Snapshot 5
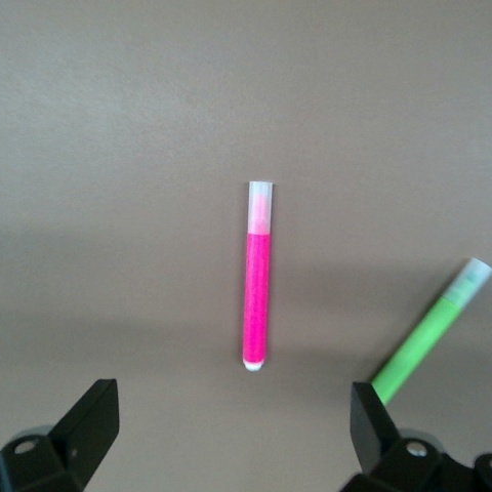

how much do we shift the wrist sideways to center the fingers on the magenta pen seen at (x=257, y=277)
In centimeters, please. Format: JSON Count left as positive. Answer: {"left_cm": -0.7}
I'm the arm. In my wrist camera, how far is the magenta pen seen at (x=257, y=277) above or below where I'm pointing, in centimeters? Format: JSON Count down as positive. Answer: {"down_cm": -2.5}
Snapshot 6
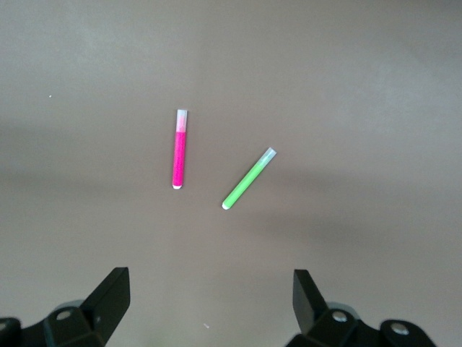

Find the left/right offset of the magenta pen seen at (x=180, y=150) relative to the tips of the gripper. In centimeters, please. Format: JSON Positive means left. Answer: {"left_cm": 7.4}
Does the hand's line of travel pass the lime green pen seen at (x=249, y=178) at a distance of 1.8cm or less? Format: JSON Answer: {"value": false}
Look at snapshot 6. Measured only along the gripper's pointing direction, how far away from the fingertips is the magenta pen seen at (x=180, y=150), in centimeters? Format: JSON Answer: {"value_cm": 31.0}
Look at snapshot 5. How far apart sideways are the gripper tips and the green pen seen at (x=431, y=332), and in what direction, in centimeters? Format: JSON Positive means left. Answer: {"left_cm": -12.9}
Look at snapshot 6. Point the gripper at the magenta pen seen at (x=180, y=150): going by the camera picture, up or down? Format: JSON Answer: {"value": "up"}
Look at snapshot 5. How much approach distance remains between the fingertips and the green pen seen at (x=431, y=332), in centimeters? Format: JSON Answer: {"value_cm": 11.1}
